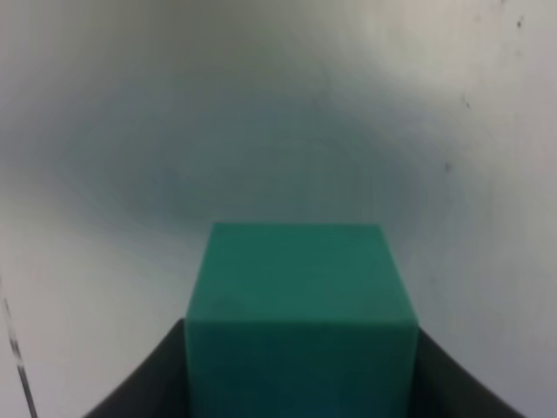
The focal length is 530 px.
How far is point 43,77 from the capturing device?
0.17 meters

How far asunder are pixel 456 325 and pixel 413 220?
0.05 m

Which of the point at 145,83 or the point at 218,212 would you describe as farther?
the point at 218,212

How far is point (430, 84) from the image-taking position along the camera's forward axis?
0.542 feet

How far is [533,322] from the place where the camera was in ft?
0.67

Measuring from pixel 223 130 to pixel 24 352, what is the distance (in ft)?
0.46

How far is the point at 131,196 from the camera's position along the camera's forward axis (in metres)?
0.19

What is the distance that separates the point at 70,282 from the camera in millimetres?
214

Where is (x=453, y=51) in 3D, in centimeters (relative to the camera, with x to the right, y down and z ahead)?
(5.3, -4.6, 16.0)

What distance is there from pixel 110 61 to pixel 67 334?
122mm

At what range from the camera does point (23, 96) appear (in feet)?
0.59

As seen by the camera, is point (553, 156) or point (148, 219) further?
point (148, 219)

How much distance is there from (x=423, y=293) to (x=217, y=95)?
0.348 feet

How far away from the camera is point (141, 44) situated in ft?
0.55

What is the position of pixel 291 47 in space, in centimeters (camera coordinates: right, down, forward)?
(0.5, -4.9, 16.4)

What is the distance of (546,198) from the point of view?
0.18 metres

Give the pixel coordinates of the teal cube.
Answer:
(301, 313)
